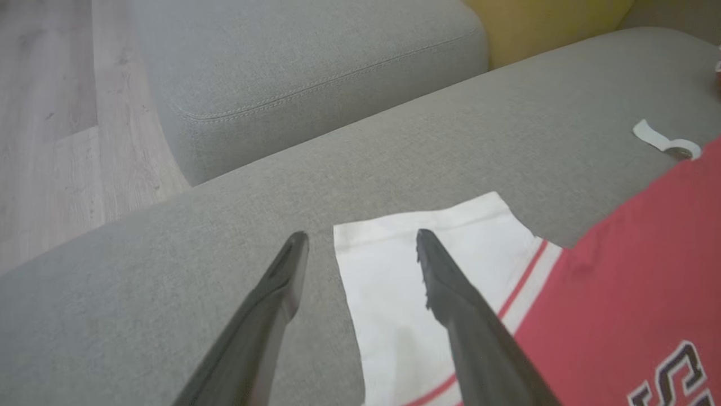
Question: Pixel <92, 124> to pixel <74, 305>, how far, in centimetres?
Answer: Around 93.7 centimetres.

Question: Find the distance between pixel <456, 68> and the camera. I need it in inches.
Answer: Around 18.5 inches.

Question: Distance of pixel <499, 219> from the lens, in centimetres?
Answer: Around 20.9 centimetres.

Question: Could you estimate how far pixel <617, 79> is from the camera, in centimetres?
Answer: Around 31.0 centimetres.

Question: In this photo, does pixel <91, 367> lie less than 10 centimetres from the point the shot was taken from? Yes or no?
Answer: No.

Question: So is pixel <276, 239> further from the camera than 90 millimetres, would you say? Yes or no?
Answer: Yes.

